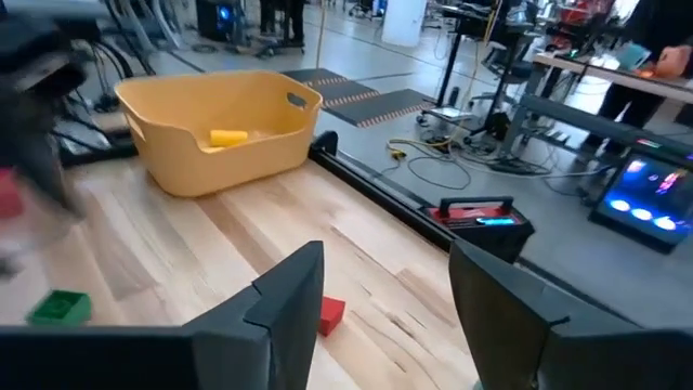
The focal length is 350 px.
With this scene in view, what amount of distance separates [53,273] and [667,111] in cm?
398.9

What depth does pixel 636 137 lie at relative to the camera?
231.0 centimetres

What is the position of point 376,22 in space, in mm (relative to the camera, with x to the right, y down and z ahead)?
(475, -3201, 6414)

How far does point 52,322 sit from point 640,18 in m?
3.64

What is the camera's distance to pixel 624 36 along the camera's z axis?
106.42 inches

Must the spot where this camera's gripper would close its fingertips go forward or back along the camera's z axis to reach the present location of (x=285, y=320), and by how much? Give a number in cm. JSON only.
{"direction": "back", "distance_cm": 4.1}

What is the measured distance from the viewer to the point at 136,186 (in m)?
0.51

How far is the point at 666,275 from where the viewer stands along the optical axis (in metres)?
2.02

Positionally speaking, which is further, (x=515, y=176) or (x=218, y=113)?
(x=515, y=176)

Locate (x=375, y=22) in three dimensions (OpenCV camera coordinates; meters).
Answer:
(0.457, -3.209, 6.431)

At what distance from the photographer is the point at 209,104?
61.9cm

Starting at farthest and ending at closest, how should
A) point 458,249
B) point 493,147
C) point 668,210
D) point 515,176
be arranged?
point 493,147 > point 515,176 > point 668,210 > point 458,249

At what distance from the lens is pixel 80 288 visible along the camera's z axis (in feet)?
1.16

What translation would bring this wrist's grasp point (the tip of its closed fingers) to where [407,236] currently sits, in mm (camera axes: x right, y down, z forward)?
(72, 38, 399)

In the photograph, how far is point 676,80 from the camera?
226.6 cm

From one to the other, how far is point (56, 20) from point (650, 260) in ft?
9.59

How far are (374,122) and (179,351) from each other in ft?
11.26

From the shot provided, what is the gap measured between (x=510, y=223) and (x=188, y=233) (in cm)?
132.4

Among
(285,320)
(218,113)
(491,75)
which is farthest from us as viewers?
(491,75)

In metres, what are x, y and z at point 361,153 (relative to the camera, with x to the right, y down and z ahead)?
(0.085, -0.345, 2.772)

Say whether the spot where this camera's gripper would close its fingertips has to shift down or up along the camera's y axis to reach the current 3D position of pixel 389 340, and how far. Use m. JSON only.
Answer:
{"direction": "down", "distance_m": 0.128}

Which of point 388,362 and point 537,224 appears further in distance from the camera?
point 537,224

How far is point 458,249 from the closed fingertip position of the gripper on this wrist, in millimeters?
24

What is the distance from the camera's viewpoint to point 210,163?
0.48 m

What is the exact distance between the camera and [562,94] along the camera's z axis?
3202 millimetres

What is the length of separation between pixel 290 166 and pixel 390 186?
1.83 meters

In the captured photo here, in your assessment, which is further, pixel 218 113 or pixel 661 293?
pixel 661 293
